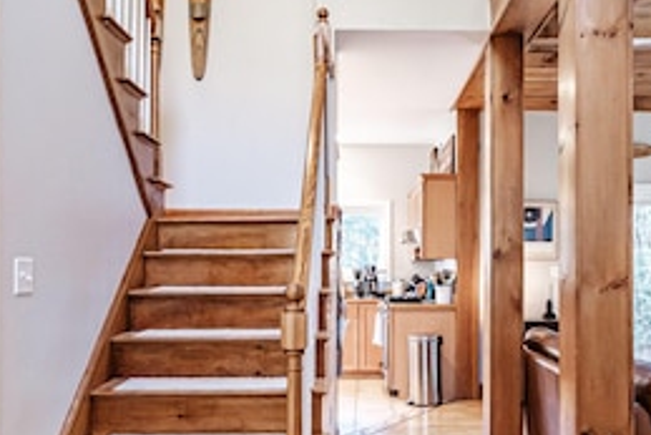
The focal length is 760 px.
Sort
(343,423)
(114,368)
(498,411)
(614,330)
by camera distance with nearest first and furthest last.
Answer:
1. (614,330)
2. (114,368)
3. (498,411)
4. (343,423)

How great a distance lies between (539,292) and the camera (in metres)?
7.63

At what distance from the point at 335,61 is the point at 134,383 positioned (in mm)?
3208

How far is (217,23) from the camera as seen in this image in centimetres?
538

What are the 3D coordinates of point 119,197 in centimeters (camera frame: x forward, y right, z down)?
(367, -96, -8)

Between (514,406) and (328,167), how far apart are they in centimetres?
204

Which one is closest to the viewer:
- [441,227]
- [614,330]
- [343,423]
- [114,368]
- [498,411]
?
[614,330]

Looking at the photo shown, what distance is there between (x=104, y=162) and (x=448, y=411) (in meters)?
4.26

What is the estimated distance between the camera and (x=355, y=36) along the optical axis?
5.47 m

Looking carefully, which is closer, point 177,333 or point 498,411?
point 177,333

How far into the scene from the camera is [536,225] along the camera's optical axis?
24.9 ft

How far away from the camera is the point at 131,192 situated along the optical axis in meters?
3.87

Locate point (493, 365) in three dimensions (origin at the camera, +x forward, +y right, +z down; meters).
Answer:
(4.97, 1.13, 1.00)

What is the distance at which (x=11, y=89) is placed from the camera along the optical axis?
2569mm

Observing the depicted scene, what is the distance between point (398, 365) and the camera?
285 inches

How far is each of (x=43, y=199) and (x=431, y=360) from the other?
15.5 feet

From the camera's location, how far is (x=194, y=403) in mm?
3136

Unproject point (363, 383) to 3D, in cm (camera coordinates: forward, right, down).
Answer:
(827, 43, 185)

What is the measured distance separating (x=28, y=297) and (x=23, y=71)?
29.8 inches

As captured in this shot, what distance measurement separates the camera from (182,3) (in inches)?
212

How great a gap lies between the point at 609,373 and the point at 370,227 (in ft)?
23.5

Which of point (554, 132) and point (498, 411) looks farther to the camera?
point (554, 132)
